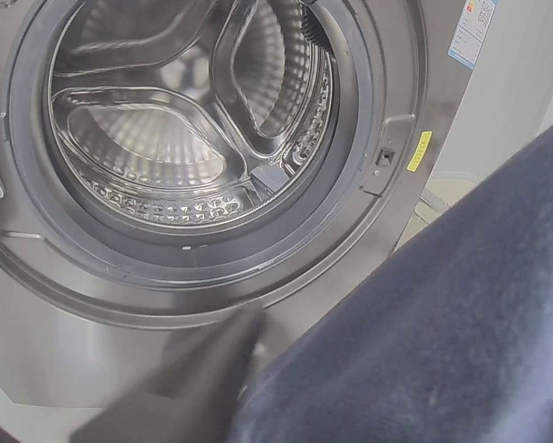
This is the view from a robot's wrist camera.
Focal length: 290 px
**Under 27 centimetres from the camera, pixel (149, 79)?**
no

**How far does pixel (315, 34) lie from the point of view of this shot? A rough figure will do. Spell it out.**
twenty-four centimetres

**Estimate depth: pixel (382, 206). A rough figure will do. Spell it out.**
thirty-six centimetres

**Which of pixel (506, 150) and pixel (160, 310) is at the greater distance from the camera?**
pixel (506, 150)

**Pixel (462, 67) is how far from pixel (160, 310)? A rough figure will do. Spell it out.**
forty-five centimetres

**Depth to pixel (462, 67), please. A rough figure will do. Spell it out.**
twenty-seven centimetres

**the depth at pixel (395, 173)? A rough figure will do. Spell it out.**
thirty-three centimetres

